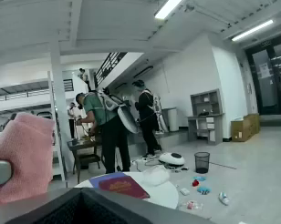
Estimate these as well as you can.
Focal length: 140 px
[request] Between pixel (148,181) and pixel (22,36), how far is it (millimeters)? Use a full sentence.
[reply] Measured point to point, pixel (22,36) and pixel (148,181) are 3114 millimeters apart.
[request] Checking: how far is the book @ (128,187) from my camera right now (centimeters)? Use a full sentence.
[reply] The book @ (128,187) lies at roughly 53.9 centimeters from the camera.
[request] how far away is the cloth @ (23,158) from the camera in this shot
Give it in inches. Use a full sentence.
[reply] The cloth @ (23,158) appears at a camera distance of 4.1 inches.
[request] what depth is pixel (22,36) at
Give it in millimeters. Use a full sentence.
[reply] The range from the camera to pixel (22,36) is 1832 millimeters.
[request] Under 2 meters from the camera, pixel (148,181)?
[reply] yes
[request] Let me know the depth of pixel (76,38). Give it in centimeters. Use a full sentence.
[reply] The estimated depth of pixel (76,38) from the camera is 251.5 centimeters.
